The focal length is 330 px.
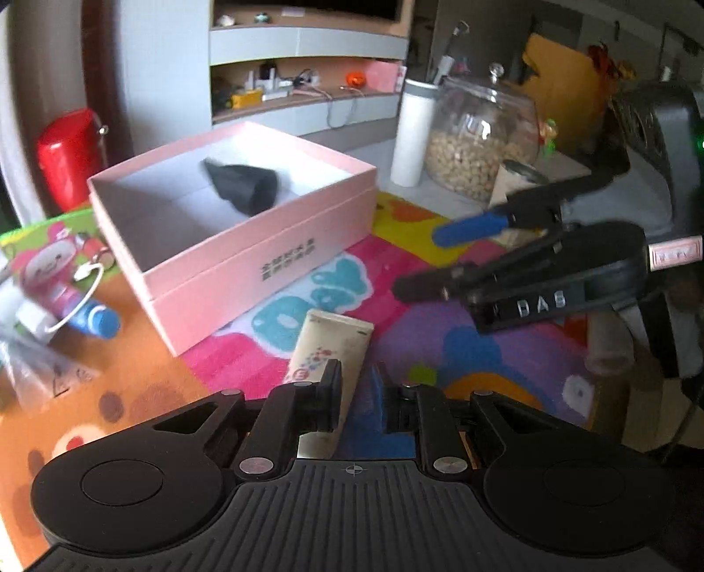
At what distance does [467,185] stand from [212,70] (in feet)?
5.571

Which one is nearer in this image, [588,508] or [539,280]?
[588,508]

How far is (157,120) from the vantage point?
1241 millimetres

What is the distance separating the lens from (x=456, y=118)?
0.597 meters

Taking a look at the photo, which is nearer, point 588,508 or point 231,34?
point 588,508

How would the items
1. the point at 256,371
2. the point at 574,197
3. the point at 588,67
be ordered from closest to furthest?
the point at 574,197, the point at 256,371, the point at 588,67

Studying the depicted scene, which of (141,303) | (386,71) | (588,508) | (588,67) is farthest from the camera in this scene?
(386,71)

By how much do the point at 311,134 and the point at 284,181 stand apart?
1.957 m

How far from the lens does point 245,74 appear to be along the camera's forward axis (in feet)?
5.539

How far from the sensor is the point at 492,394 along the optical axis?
0.294 ft

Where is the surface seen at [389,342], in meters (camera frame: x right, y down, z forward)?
(0.024, 0.035, 0.217)

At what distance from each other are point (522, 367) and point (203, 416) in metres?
0.205

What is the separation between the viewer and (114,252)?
225 mm

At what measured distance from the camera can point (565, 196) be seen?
0.497ft

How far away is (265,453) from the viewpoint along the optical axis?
0.208ft

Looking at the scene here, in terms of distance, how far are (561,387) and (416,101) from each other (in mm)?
548

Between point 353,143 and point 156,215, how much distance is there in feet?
6.562

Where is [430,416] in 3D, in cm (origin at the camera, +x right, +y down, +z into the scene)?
(2.1, 3.3, 8.1)

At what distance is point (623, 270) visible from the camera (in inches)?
3.74

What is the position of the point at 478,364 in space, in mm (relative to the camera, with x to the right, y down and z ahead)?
(85, 50, 206)

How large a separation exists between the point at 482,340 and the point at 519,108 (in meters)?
0.568

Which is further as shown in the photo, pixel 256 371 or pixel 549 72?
pixel 549 72

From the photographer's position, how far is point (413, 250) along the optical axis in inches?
11.55
